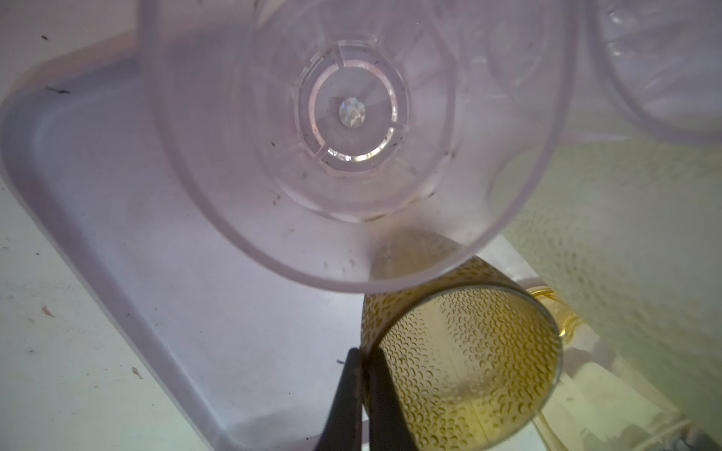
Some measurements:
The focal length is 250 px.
### Is the gap between the camera and the point at (206,354) smaller than 30 centimeters?
Yes.

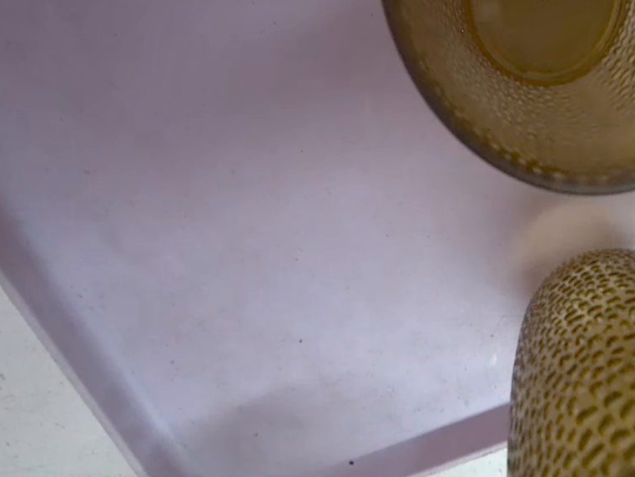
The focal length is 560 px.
### Is the gap between the camera and the point at (320,56) smaller than 10 centimeters?
No.

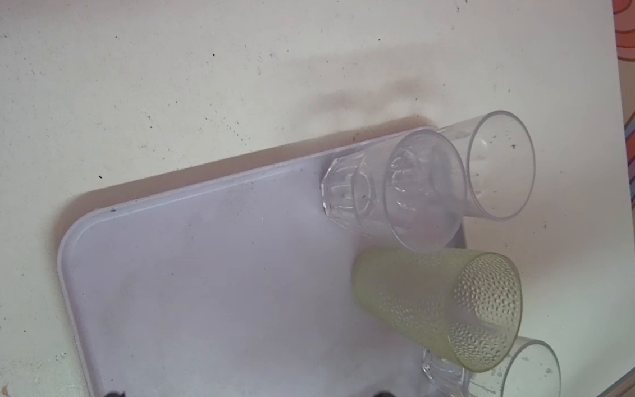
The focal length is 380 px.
### Is the gap between the camera and the point at (624,268) smaller than 30 centimeters?
No.

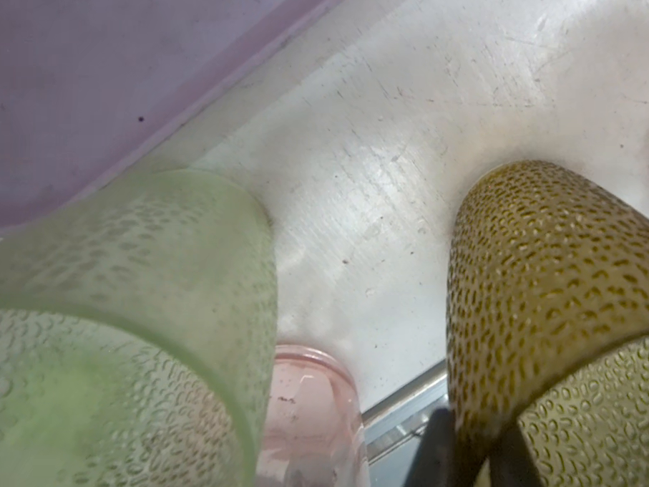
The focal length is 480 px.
### Is the gap between the camera and the point at (328,312) smaller than 8 centimeters?
No.

